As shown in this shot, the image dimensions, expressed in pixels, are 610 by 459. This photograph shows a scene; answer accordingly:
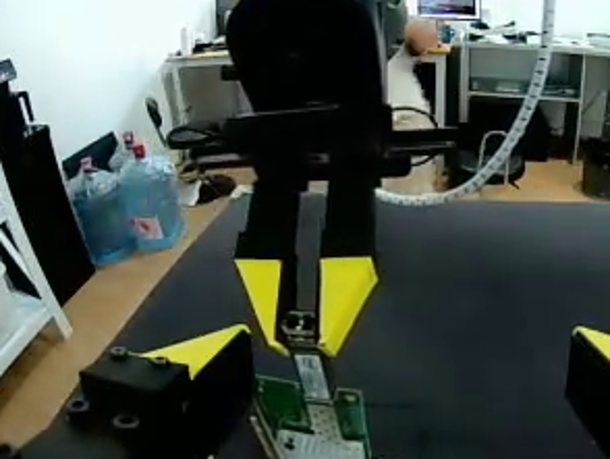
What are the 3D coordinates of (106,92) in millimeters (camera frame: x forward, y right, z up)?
(2350, -1229, 756)

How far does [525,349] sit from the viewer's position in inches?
14.56

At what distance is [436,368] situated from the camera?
0.379m

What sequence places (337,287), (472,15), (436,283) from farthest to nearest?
(472,15) > (436,283) > (337,287)

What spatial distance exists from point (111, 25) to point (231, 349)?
8.916ft

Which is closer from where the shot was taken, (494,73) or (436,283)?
(436,283)

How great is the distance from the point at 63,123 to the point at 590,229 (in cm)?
241.6

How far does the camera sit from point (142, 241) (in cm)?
204.7

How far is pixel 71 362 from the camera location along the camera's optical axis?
1.439m

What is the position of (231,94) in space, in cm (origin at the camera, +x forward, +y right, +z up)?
(234.1, -43.2, 73.1)

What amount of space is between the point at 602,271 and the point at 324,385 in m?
0.412

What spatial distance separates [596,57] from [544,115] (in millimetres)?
518

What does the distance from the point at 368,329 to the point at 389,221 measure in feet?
0.692

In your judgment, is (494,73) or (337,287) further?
(494,73)

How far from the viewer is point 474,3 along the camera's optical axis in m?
2.119

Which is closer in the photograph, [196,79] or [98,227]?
[98,227]

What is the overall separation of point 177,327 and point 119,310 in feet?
4.585

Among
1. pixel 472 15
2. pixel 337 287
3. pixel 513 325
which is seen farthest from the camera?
pixel 472 15

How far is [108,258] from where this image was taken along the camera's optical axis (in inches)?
78.42

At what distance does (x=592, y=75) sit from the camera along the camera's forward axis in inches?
84.37

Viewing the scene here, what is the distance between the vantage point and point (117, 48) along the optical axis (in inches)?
91.89

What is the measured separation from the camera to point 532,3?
218.2 centimetres

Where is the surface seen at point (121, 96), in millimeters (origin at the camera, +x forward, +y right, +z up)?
(2457, -1173, 761)
